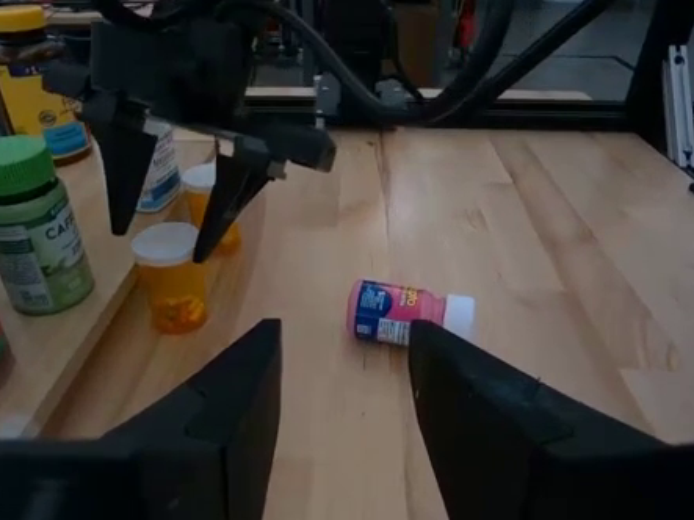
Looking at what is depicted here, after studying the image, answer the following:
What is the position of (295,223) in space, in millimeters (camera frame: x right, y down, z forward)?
(-49, -34, 469)

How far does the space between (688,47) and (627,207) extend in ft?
14.783

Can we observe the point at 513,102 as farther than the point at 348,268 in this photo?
Yes

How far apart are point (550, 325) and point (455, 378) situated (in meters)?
0.307

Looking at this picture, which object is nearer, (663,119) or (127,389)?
(127,389)

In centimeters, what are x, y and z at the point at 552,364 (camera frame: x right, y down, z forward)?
(12.9, 6.6, 33.2)

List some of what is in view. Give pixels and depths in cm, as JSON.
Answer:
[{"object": "white-capped amber bottle", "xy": [174, 274], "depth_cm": 31.3}]

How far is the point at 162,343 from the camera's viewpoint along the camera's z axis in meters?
0.332

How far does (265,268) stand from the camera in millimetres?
408

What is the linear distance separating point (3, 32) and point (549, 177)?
53.9cm

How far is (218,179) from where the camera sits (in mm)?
293

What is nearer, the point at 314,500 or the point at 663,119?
the point at 314,500

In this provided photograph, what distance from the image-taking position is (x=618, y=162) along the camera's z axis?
0.607 meters

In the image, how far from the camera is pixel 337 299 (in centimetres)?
37.8

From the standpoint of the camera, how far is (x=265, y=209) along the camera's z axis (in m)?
0.491

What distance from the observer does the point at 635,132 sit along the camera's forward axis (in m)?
0.687

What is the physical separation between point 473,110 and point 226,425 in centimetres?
68.3

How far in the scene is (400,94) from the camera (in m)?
0.690
